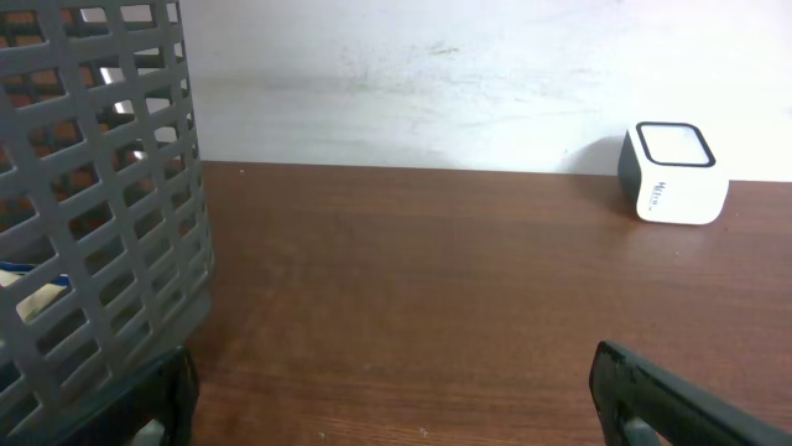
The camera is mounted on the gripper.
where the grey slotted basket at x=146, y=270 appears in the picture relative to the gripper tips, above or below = above
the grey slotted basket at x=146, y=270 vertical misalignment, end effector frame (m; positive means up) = -0.067
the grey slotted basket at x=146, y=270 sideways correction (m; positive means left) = 0.160
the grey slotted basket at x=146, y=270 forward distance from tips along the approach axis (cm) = 14.5
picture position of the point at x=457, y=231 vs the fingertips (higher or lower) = higher
